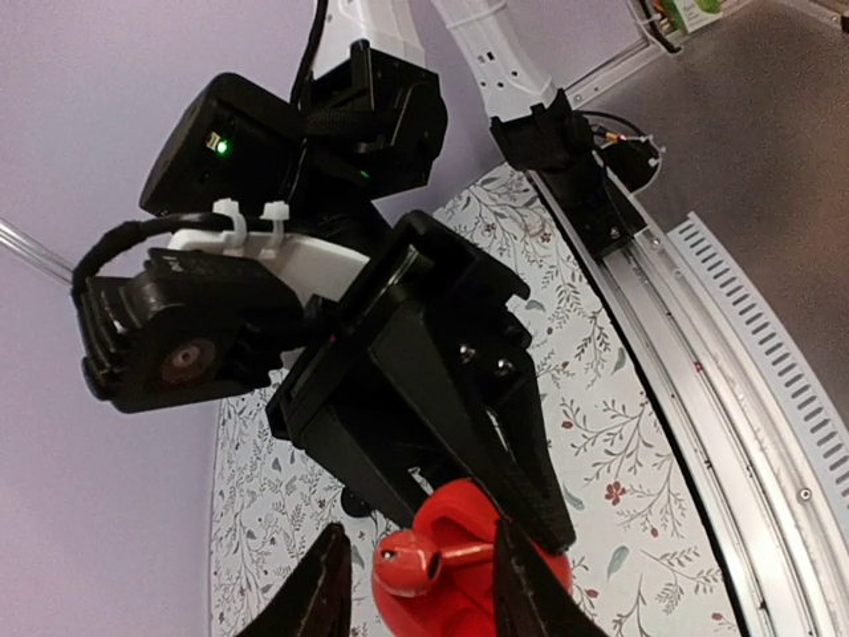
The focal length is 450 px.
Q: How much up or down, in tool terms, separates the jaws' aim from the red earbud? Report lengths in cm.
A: down 0.8
